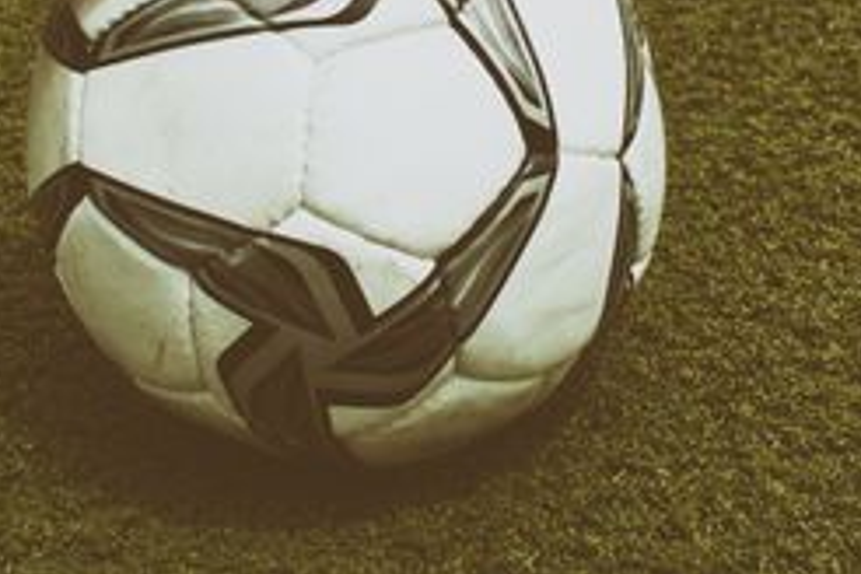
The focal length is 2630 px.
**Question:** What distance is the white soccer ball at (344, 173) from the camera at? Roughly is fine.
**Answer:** Close to 0.83 metres.

